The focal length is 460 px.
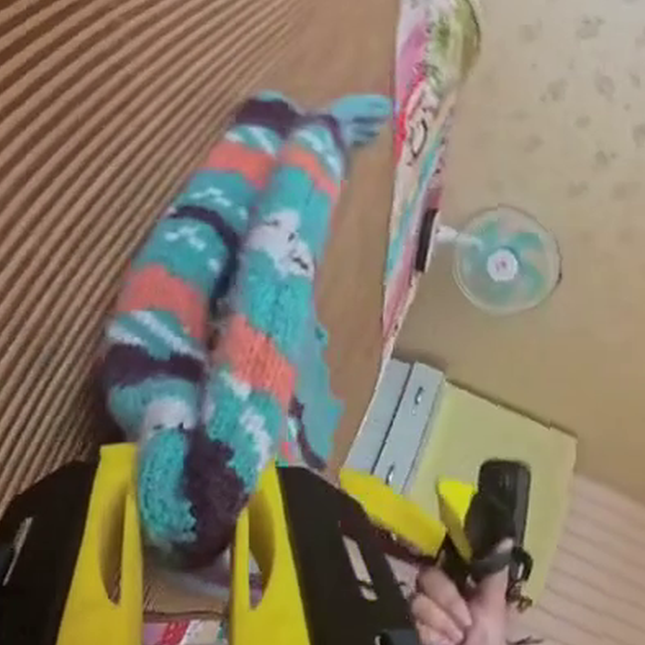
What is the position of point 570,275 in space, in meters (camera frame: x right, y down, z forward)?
(0.989, -0.230, 1.785)

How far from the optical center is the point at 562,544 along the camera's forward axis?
8.200 feet

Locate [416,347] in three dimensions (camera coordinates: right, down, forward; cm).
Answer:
(52.5, 12.6, 261.7)

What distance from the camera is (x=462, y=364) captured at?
8.363ft

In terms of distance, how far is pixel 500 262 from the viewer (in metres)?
1.511

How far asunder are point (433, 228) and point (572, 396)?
53.61 inches

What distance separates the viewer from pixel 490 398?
267.1 cm

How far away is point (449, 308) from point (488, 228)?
78.8 cm

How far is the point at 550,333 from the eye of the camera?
2072 mm

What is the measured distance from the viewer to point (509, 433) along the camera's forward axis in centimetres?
253.6

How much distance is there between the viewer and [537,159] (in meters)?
1.493

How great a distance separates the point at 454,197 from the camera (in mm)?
1776

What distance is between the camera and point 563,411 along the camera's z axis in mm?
2437

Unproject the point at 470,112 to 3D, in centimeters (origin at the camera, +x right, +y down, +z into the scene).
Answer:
(50.3, -69.5, 147.3)

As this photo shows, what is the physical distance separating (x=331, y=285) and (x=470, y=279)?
3.255 feet
